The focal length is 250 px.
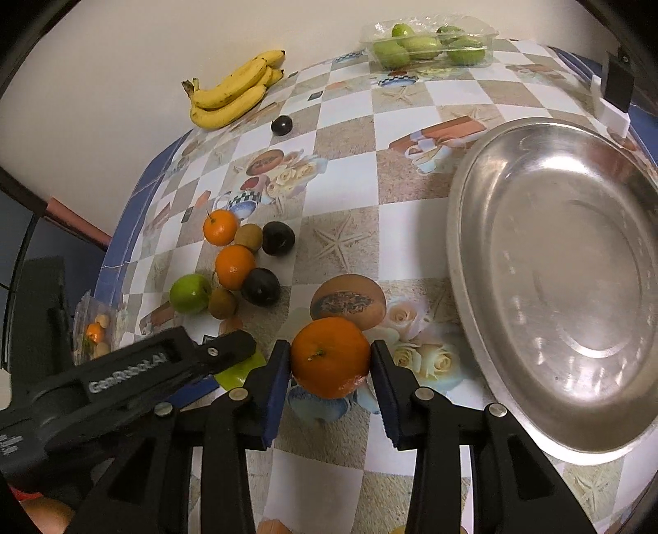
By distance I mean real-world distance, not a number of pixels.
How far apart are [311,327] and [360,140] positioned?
0.614 ft

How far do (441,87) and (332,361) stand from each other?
0.298m

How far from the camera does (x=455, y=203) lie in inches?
4.87

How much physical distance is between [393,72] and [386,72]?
1.2 cm

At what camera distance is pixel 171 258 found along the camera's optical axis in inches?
11.24

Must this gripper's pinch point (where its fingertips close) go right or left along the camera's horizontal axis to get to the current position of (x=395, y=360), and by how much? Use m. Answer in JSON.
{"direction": "right", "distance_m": 0.039}

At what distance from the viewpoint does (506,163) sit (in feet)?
0.432

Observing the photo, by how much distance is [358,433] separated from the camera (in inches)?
5.23

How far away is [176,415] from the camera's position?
62mm

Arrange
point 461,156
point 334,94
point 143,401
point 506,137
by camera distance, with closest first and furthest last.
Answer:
point 143,401, point 506,137, point 461,156, point 334,94

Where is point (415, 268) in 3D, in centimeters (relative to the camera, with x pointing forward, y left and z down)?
(15.5, -5.6, -0.9)

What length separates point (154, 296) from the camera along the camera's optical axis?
0.916 feet

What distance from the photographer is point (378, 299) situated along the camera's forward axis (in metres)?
0.159

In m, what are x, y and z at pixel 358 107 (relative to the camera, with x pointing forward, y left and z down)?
(0.233, -0.034, -0.198)

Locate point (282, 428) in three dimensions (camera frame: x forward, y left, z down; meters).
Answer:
(0.152, 0.032, 0.102)

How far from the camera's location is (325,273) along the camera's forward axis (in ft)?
0.595

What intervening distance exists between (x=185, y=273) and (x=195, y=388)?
15.1cm

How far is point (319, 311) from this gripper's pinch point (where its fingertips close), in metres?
0.047

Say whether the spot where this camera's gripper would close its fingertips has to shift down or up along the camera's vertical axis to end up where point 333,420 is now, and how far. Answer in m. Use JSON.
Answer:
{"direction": "down", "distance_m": 0.050}

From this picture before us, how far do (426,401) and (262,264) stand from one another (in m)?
0.172

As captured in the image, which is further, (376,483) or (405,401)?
(376,483)

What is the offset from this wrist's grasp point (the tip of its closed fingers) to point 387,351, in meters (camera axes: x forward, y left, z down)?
(-0.022, -0.025, -0.006)

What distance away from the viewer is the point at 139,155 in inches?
21.47

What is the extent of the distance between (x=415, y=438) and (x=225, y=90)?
509 millimetres

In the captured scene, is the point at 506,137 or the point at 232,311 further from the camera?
the point at 232,311

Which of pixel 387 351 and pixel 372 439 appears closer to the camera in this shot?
pixel 387 351

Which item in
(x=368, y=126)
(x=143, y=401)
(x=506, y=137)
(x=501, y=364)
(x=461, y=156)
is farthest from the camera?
(x=368, y=126)
